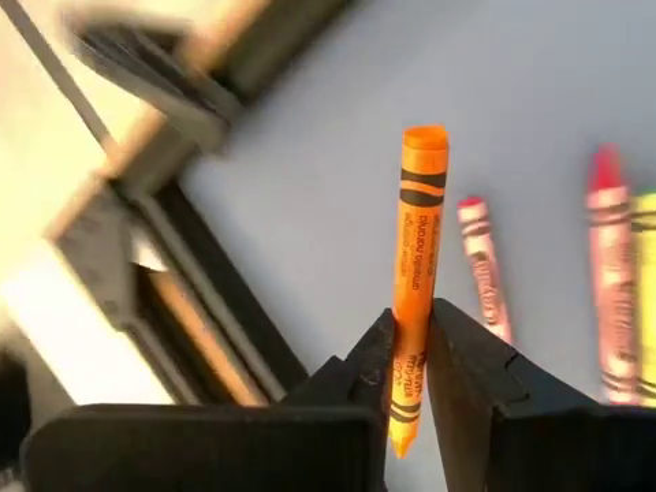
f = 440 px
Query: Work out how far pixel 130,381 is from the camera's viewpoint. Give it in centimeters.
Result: 26.4 cm
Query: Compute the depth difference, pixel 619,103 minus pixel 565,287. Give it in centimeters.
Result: -2.3 cm
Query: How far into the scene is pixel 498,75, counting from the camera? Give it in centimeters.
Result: 14.2 cm
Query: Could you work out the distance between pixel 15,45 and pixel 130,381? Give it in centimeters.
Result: 19.8 cm
